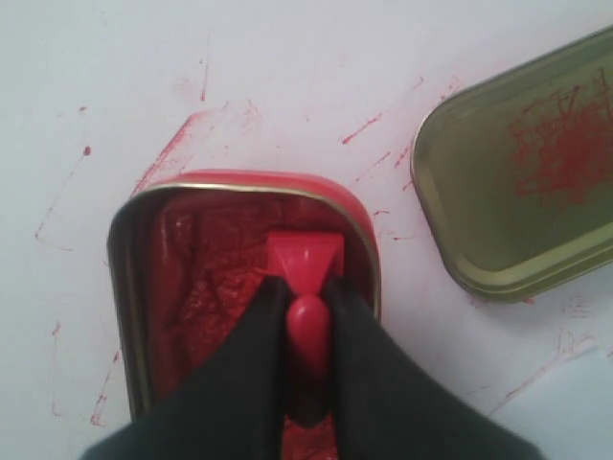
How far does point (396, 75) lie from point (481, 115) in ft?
0.12

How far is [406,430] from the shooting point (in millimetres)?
61

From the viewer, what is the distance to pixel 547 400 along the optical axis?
200 millimetres

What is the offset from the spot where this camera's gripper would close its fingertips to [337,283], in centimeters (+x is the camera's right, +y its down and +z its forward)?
(0.8, -1.4, -0.7)

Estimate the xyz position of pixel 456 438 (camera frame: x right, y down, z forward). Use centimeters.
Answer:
(1.9, 2.8, 5.9)

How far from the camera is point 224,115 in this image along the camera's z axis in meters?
0.18

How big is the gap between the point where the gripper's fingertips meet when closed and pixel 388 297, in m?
0.08

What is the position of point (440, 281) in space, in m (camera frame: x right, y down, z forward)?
(0.055, 0.029, 0.192)

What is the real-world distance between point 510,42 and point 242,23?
10.3cm

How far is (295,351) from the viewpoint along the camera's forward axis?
95 millimetres

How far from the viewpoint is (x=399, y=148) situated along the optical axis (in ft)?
0.61

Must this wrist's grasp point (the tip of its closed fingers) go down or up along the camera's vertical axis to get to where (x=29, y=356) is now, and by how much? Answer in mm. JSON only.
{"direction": "down", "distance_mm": 25}

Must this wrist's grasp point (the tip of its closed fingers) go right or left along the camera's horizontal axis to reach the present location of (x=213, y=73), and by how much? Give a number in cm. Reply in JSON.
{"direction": "left", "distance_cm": 3.4}

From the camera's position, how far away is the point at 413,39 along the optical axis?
0.599 ft

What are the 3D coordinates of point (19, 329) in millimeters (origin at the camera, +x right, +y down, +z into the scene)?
(-109, 46, 183)

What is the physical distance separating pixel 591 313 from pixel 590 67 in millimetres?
100

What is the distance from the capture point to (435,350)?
0.640ft

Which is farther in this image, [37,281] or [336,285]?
[37,281]

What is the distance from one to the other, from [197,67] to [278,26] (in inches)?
1.34

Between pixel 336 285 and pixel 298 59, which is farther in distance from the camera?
pixel 298 59

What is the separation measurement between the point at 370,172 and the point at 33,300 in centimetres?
13.9

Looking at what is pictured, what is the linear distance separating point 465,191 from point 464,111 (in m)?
0.03

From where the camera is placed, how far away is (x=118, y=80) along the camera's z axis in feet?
0.58

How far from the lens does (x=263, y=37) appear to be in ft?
0.59
